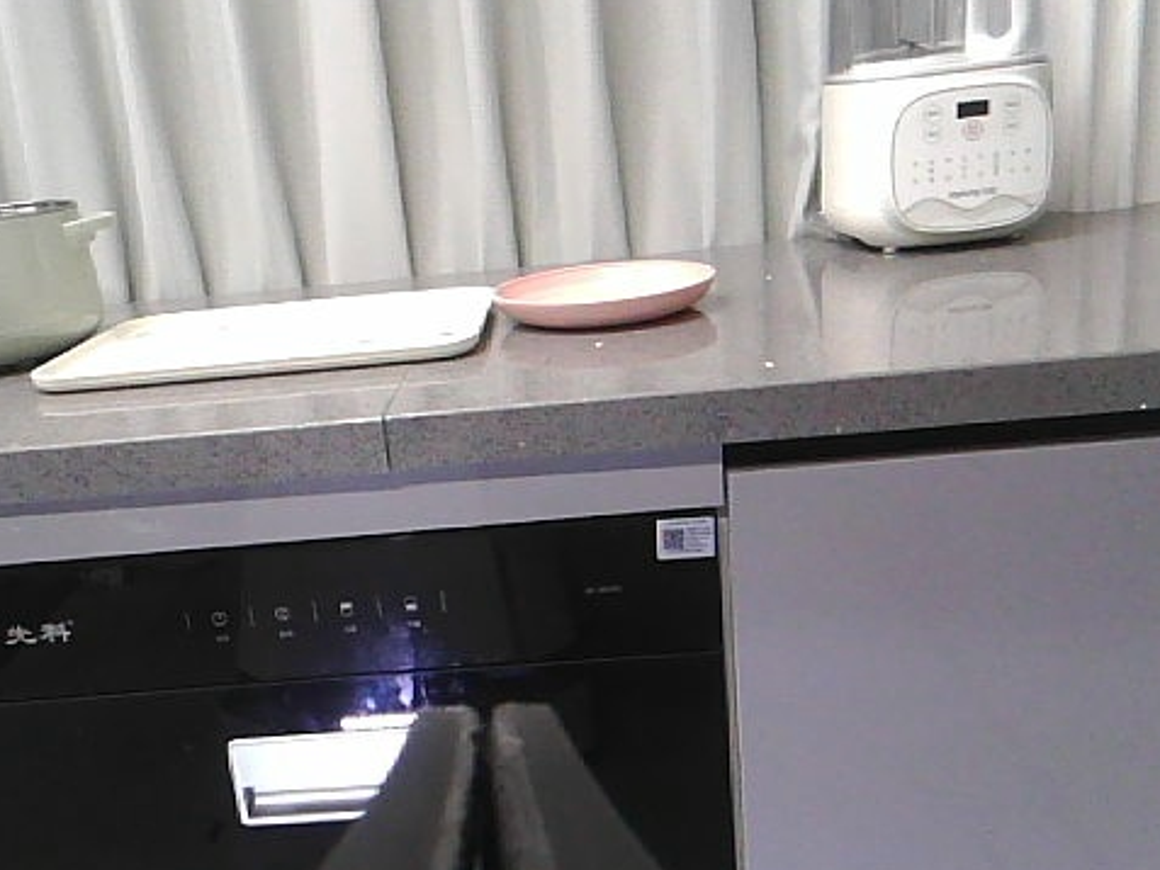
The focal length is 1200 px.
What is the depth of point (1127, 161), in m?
1.317
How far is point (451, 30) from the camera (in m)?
1.343
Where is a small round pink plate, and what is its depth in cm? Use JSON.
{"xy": [614, 307], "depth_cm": 98.3}
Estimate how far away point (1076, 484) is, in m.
0.810
